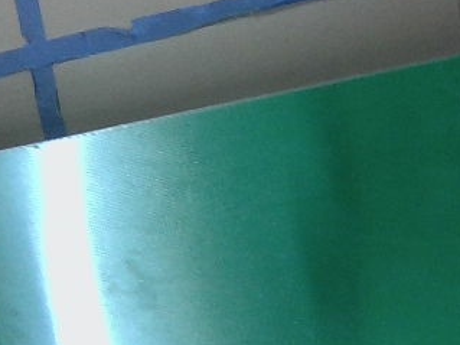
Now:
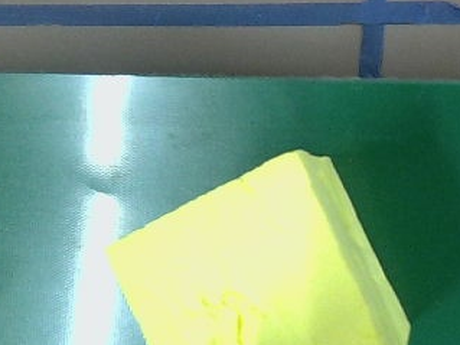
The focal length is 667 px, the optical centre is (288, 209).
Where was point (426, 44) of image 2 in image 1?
[96, 76]
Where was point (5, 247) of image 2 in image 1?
out of view
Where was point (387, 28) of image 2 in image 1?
[55, 68]
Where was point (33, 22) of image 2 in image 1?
out of view
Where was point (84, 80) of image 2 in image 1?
out of view
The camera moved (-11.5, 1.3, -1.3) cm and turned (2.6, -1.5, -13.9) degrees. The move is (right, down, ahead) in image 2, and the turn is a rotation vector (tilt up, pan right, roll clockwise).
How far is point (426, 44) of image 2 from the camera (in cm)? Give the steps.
Match in image 1: (96, 76)
Lens distortion: small
With the camera's turn undone = (96, 76) rotated by (-2.6, 1.5, 13.9) degrees = (150, 68)
Shift in x = 150 - 426 = -276 px
Pixels from centre = 150 - 288 = -138 px
Depth = (focal length * move right - pixels from centre * move ahead) / shift = (667 * (-11.5) - (-138) * (-1.3)) / (-276) = (-7670.5 - 179.4) / (-276) = -7849.9 / (-276) = 28.4 cm
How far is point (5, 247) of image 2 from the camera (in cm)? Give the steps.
Match in image 1: out of view, so can't triangulate
Depth by eye ~ 24.8 cm
